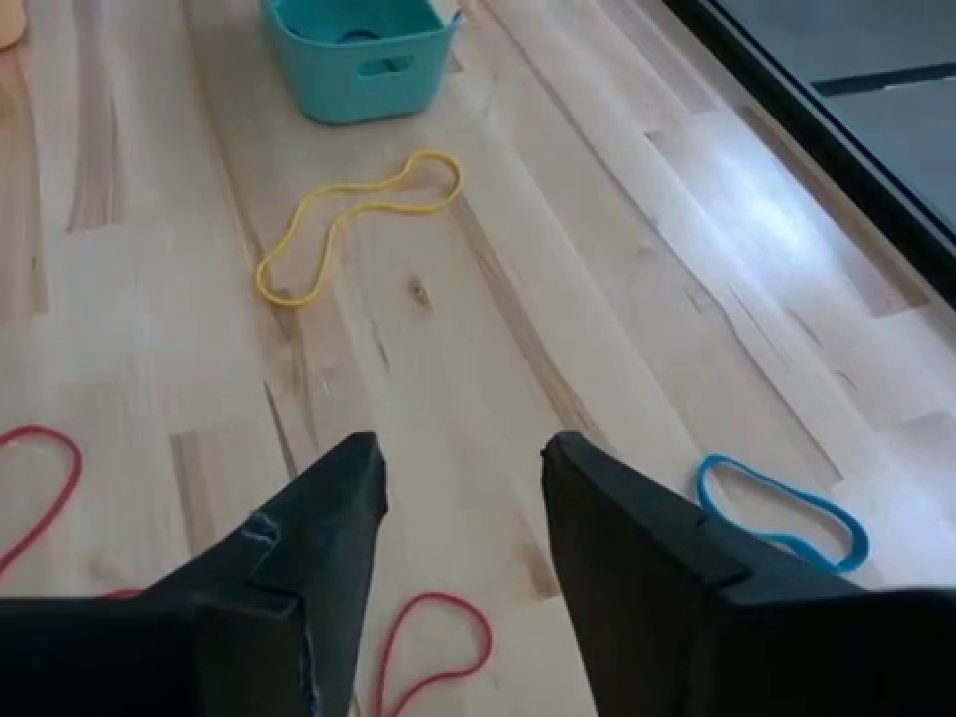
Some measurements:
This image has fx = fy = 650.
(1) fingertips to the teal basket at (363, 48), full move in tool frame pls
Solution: Left 35 mm, then up 88 mm, then forward 278 mm.
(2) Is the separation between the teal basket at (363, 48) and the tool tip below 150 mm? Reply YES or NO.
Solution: NO.
